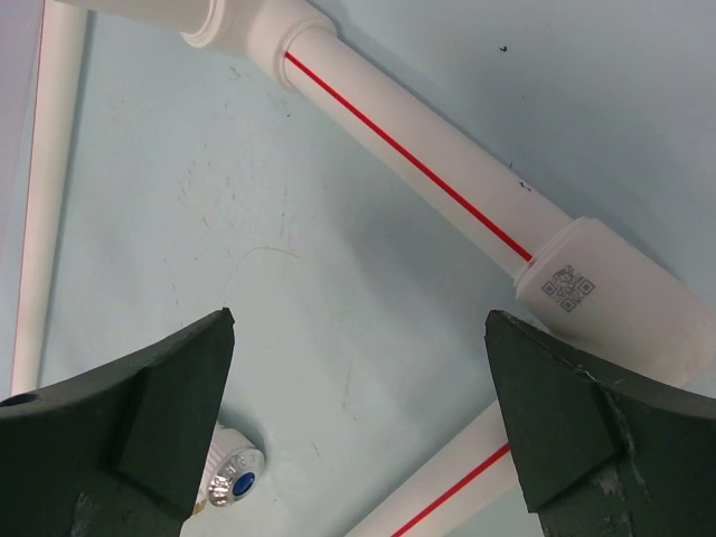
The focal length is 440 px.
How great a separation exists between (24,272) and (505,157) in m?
0.48

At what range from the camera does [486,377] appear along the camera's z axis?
170mm

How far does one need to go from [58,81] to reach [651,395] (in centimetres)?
40.7

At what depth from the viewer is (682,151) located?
12.2 cm

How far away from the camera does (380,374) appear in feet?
0.66

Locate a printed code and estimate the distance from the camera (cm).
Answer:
[568, 289], 11.4 cm

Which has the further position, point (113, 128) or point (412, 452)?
point (113, 128)

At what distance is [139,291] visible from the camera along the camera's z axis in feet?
1.10

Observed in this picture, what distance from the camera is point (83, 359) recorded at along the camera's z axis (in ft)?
1.41

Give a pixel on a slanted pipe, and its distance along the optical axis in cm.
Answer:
(414,157), 14.7 cm

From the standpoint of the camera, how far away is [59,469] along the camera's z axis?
0.07 meters

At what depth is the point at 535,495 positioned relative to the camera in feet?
0.36

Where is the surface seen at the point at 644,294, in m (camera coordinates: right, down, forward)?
(0.071, 0.006, 0.109)

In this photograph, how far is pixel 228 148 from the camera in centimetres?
24.0

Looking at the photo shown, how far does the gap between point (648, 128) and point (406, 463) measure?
16.5cm

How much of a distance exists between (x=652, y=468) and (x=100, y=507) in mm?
91

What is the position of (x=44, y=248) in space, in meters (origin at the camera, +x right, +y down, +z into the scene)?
(-0.306, -0.022, 0.416)

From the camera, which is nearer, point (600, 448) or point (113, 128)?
point (600, 448)

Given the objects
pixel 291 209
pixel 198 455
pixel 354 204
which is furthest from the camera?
pixel 291 209
